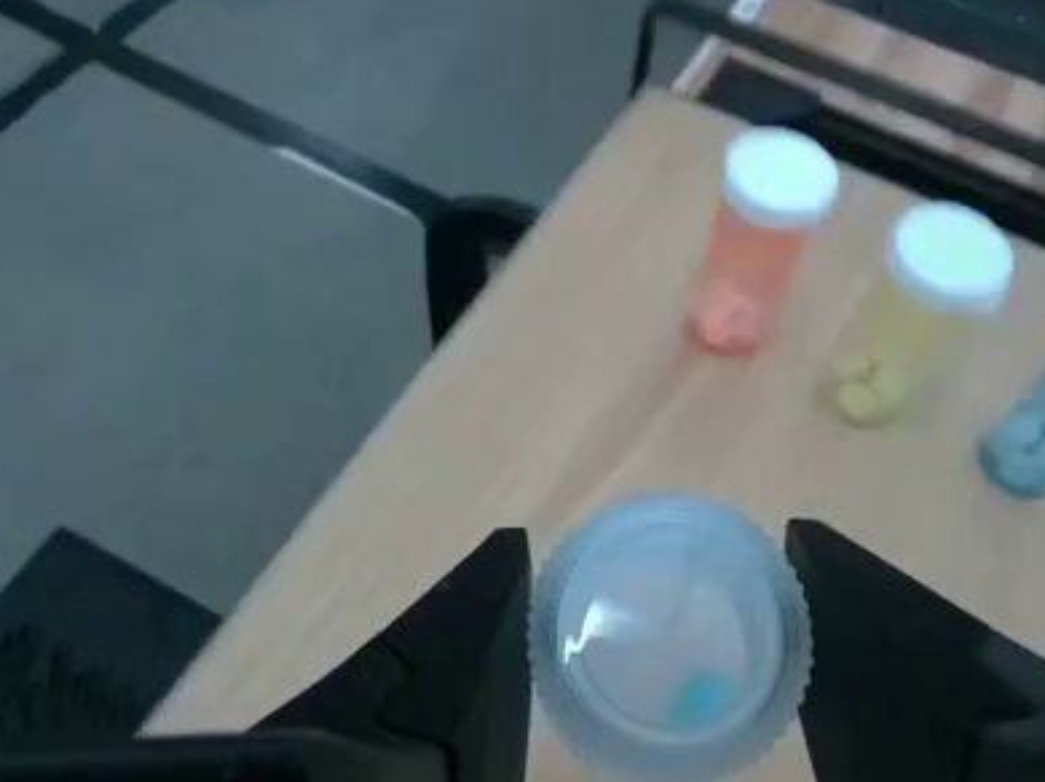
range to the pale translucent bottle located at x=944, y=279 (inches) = 7
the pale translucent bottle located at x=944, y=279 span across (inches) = 1
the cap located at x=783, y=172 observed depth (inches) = 8
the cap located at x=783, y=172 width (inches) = 1
